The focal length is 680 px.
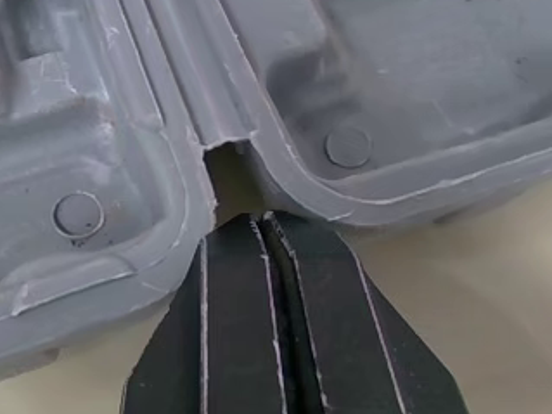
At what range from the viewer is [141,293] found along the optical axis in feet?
0.273

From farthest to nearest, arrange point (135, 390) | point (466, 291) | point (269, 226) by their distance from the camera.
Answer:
point (466, 291) → point (269, 226) → point (135, 390)

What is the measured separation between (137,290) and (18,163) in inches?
1.45

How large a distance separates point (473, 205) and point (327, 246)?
0.111 ft

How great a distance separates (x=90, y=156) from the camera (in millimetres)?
106

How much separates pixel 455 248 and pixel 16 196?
0.228 ft

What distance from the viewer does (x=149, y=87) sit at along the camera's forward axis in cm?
9.5

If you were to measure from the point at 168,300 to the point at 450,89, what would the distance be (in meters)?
0.066

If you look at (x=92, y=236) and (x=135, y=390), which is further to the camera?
(x=92, y=236)

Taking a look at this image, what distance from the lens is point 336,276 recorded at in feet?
0.241

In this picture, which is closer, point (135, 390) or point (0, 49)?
point (135, 390)

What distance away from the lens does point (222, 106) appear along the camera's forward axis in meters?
0.094

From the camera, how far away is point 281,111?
111 mm

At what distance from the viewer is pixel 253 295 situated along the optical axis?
7.1cm

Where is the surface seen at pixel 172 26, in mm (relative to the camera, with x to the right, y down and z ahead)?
(-15, -27, 99)

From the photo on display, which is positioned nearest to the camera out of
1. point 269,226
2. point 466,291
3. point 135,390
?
point 135,390

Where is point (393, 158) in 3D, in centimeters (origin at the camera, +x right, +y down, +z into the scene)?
(1.9, -0.8, 11.4)

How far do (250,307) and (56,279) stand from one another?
0.093ft

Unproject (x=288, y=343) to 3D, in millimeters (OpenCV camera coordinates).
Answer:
(1, 13, 67)

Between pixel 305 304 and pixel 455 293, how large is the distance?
0.044 m

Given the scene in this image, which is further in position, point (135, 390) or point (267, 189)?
point (267, 189)

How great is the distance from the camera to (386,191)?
96 millimetres

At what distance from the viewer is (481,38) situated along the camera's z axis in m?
0.127
